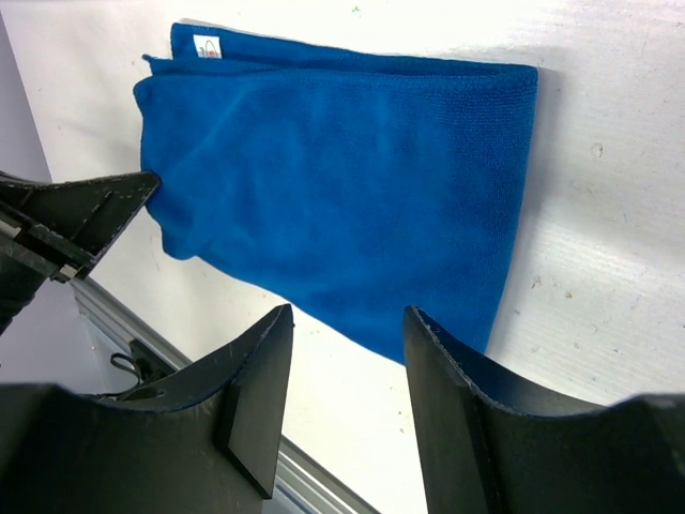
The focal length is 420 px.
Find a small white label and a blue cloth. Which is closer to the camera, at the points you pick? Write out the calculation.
Small white label: pixel (208, 45), depth ≈ 27.4 cm
Blue cloth: pixel (346, 181), depth ≈ 23.3 cm
Comparison: 23.3 < 27.4
Answer: blue cloth
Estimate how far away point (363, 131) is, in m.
0.21
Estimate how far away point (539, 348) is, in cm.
21.3
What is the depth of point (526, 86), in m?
0.16
